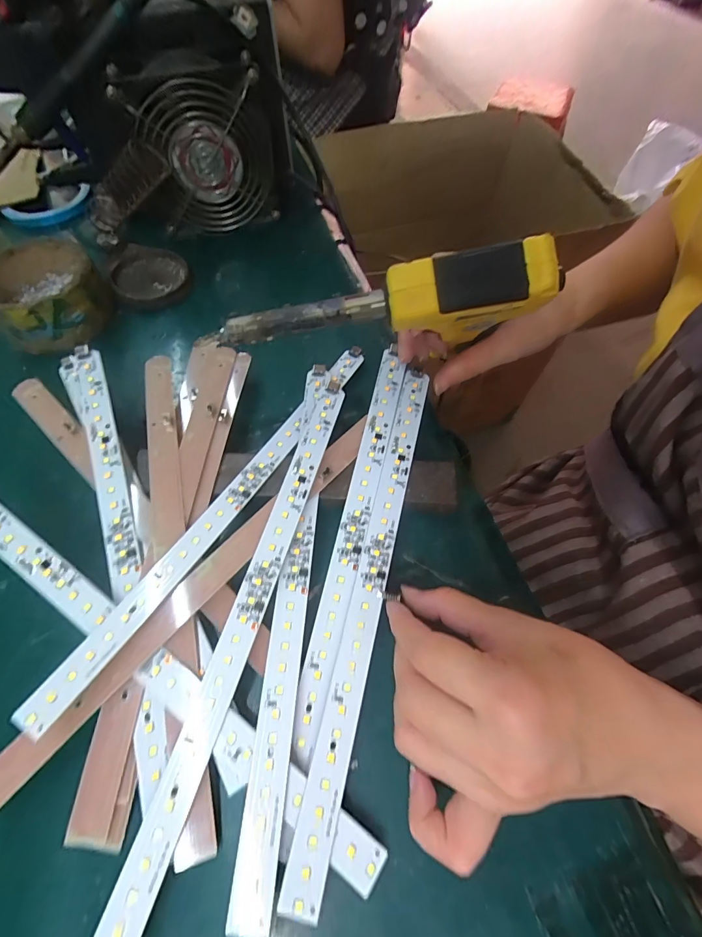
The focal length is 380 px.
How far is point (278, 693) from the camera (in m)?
0.214
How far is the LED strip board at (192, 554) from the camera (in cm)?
23.7
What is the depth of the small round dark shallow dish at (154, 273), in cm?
35.1
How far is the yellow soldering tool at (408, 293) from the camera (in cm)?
19.8
